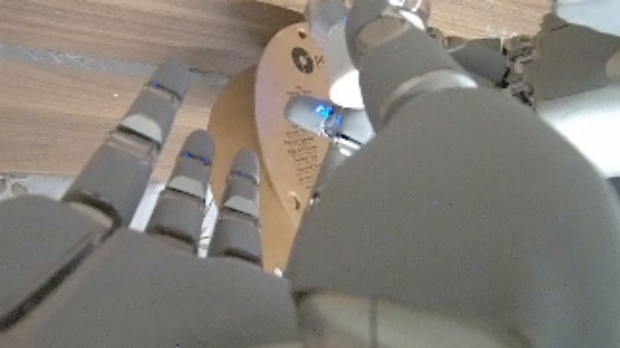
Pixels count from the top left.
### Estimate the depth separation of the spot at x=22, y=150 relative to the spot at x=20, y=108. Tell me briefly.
Something like 7.1 cm.

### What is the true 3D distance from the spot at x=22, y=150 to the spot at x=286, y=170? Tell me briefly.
They're about 37.8 cm apart.

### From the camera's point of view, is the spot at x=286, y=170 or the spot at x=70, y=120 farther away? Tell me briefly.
The spot at x=70, y=120, it's more distant.

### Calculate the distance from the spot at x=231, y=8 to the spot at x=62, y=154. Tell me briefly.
I get 30.4 cm.

